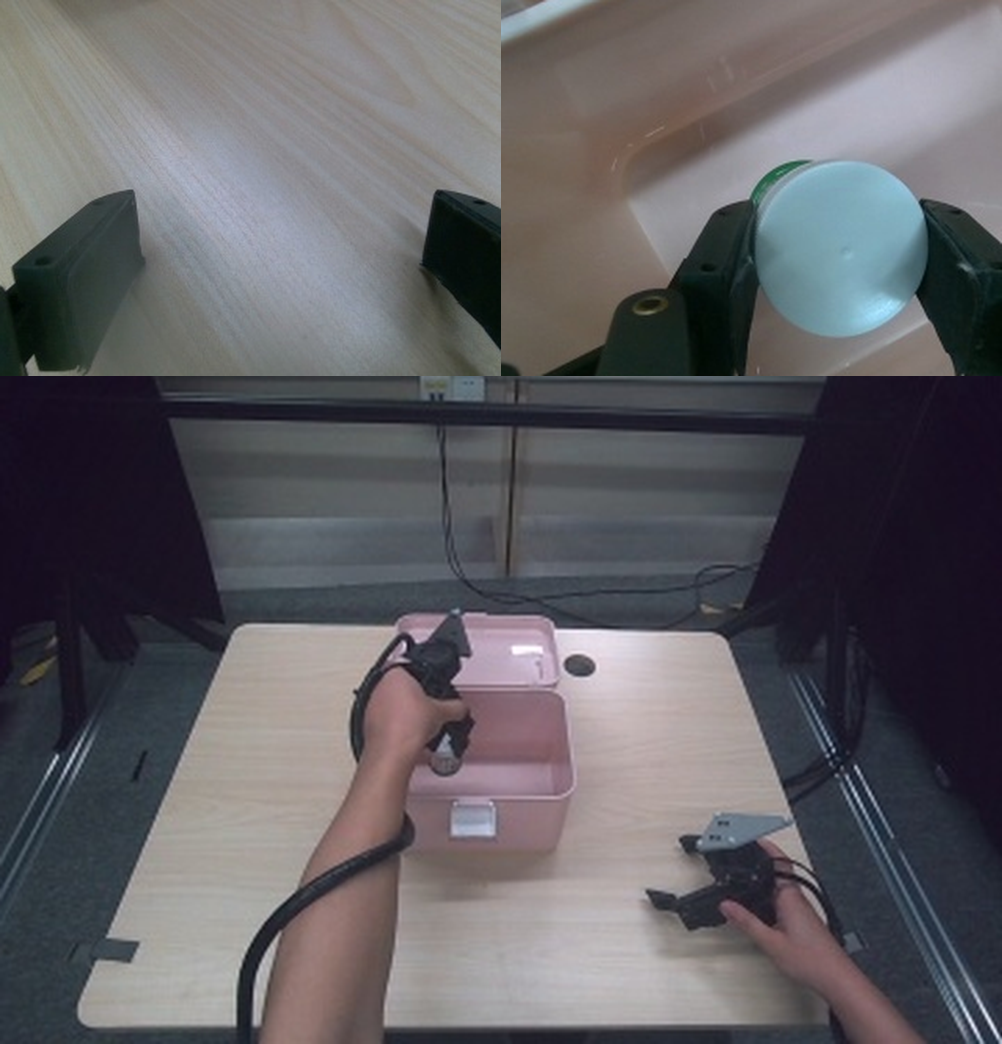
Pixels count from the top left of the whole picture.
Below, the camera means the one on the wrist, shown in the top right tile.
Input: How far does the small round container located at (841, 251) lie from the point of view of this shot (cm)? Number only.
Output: 9.3
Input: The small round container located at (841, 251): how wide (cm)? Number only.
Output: 3.9
